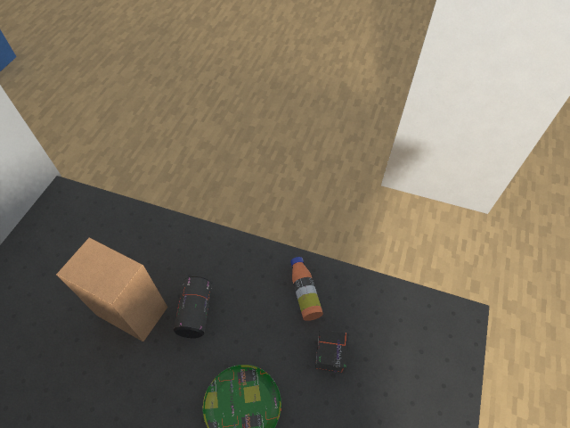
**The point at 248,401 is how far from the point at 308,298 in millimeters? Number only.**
247

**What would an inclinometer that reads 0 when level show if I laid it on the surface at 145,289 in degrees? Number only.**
90

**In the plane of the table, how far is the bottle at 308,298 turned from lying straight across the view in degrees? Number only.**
76

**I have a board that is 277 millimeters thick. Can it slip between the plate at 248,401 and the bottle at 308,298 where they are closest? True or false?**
false

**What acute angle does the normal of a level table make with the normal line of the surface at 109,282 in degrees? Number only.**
0

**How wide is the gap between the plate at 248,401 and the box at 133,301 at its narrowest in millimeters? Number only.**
184

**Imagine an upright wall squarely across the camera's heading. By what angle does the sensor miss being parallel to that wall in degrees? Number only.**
56

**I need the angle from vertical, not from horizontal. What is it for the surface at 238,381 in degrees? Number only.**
89

